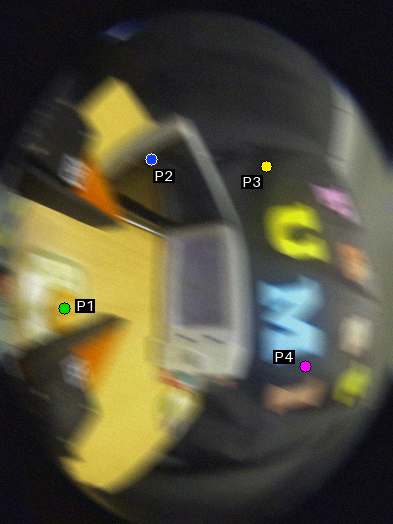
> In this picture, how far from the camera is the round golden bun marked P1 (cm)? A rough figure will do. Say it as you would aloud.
Seventeen centimetres.
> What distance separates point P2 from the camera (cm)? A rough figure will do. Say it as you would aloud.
Twenty centimetres.
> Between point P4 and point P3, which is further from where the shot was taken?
Point P3.
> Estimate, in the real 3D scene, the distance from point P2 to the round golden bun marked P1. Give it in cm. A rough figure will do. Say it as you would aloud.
Twenty-four centimetres.
